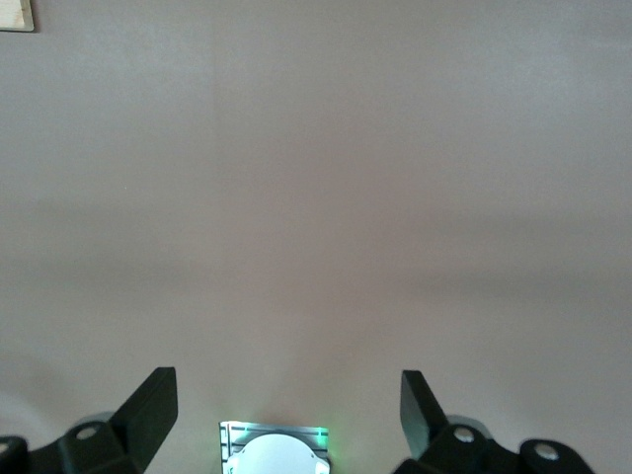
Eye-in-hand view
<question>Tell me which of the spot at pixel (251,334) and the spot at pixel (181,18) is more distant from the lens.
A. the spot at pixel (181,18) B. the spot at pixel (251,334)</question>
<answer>B.</answer>
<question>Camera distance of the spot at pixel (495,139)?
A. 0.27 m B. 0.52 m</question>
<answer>B.</answer>
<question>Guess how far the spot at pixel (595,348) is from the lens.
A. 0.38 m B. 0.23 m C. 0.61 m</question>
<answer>C.</answer>
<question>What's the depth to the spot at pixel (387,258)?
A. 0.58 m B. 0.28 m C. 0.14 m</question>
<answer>A.</answer>
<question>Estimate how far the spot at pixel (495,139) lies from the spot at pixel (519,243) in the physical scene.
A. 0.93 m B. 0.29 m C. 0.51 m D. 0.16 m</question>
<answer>D.</answer>
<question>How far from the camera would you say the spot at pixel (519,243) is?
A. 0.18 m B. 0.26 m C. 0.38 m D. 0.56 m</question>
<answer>D.</answer>
